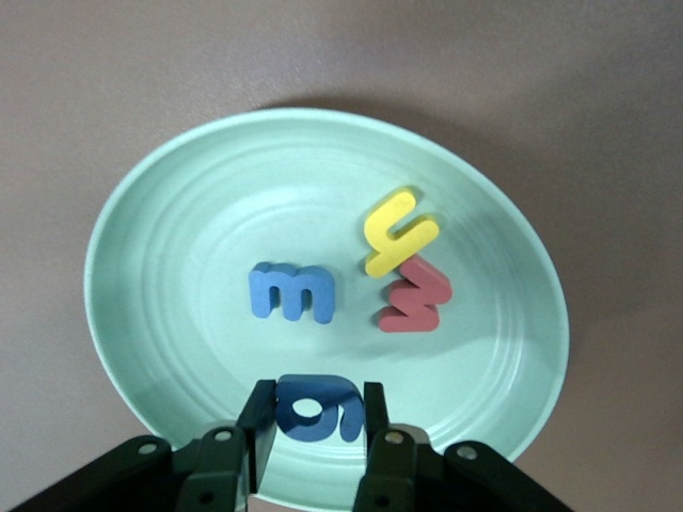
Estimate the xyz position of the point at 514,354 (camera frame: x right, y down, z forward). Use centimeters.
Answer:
(7.2, 4.0, 17.4)

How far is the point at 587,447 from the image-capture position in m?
0.21

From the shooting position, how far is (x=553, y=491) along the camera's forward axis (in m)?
0.22

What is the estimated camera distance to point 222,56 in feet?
0.50

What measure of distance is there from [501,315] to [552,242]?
35 mm

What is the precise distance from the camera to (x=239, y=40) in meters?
0.15

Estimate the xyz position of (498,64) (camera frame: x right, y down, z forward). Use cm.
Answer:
(5.3, -6.7, 14.0)

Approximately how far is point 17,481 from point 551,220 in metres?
0.38

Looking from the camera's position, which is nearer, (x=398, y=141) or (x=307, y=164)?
(x=398, y=141)

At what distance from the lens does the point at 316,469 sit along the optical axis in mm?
224

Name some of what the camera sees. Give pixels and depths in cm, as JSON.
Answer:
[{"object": "green plate", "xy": [171, 256], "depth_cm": 18.5}]

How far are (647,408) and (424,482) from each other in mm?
148

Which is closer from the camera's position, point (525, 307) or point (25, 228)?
point (525, 307)

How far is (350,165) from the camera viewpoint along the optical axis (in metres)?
0.15

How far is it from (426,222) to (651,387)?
5.27 inches

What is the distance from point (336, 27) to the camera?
143 mm

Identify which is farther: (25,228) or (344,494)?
(344,494)

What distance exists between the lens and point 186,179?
161mm
